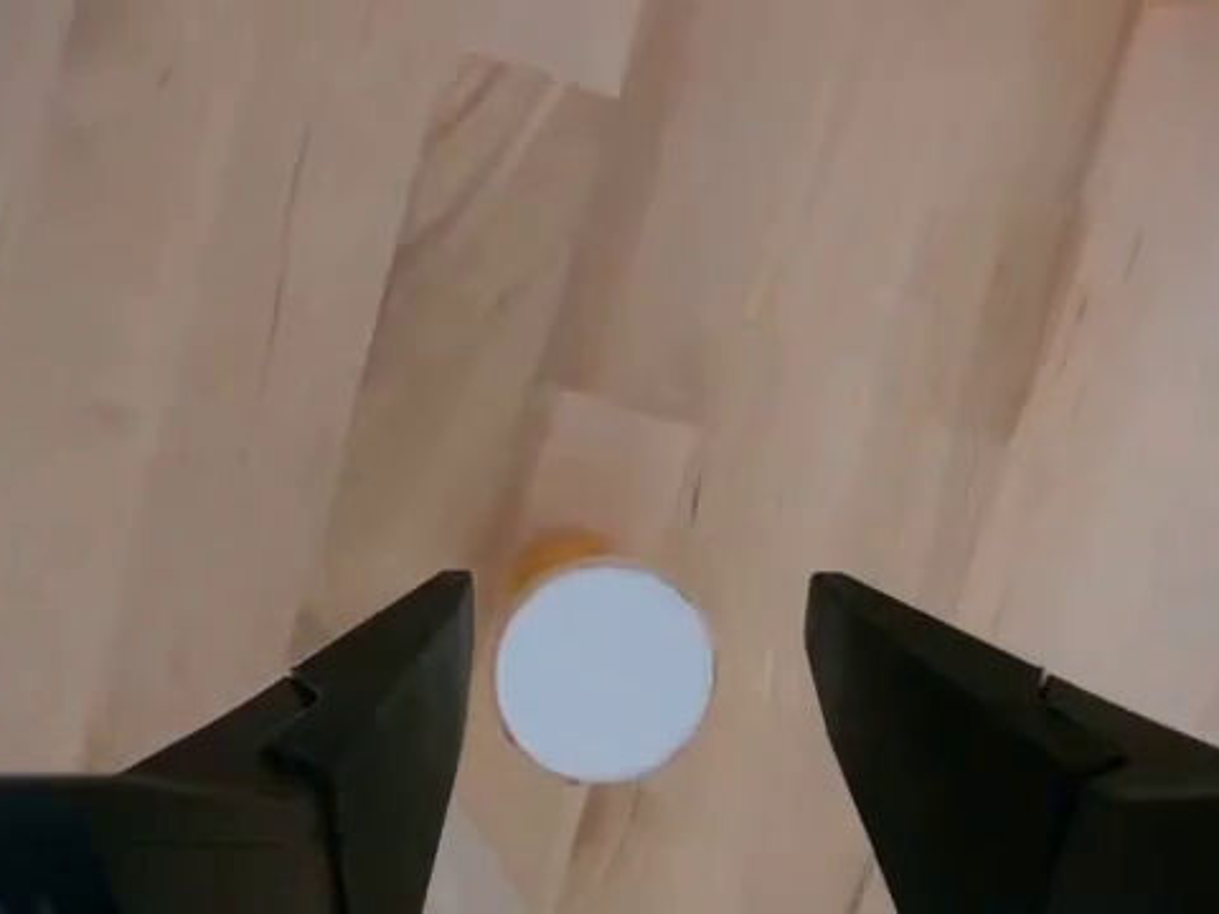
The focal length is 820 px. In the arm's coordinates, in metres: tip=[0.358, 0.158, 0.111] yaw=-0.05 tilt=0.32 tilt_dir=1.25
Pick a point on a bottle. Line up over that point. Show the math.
Bottle: at (605, 671)
Where the gripper would land: (574, 508)
Offset right in the image ≈ 0.000 m
Offset up in the image ≈ -0.026 m
Image right, in the arm's axes = (cos(yaw), sin(yaw)) = (cos(-0.05), sin(-0.05)) = (0.999, -0.050)
Image up, in the arm's axes = (-sin(yaw), cos(yaw)) = (0.050, 0.999)
Move = offset right × image right + offset up × image up = 0.000 × (0.999, -0.050) + (-0.026) × (0.050, 0.999) = (-0.001, -0.026) m
Target = tip + move = (0.358, 0.158) + (-0.001, -0.026) = (0.357, 0.132) m
Length of the move = √((-0.001)² + (-0.026)²) = 0.026 m
Lined up before moving (within 0.02 m)? 0.026 ≥ 0.02, so no
